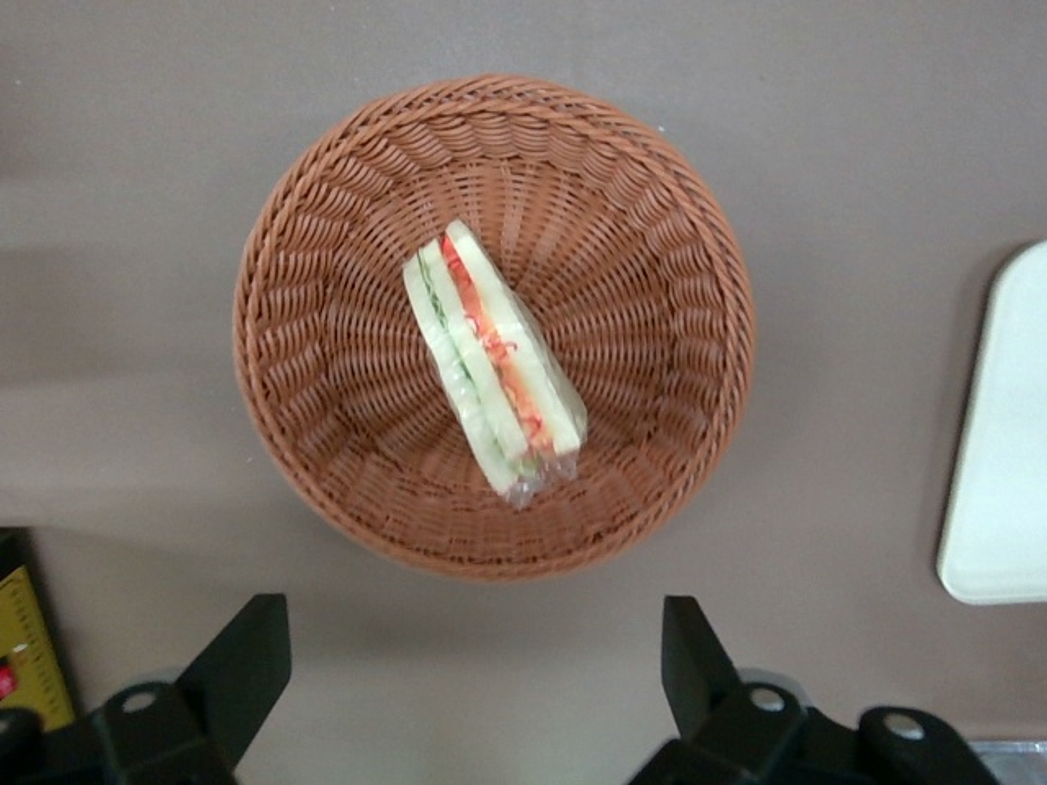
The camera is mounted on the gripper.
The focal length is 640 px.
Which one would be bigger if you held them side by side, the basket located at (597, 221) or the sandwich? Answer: basket
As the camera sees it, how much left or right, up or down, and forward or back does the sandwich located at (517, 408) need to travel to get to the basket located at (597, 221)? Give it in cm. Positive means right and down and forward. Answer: (+4.6, -10.9, +6.7)
